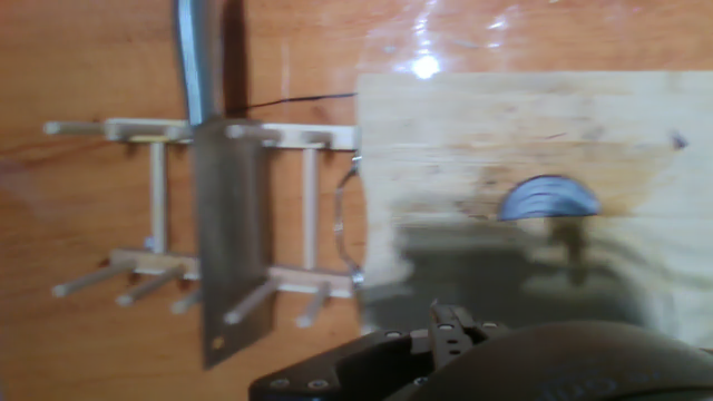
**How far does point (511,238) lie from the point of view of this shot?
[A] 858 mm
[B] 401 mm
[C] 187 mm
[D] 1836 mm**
[B]

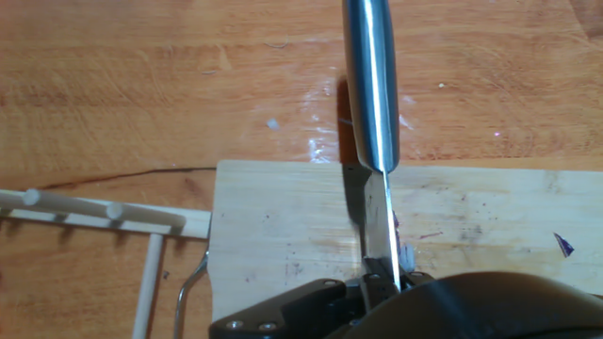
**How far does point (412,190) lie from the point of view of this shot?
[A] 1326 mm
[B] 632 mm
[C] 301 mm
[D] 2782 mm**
[C]

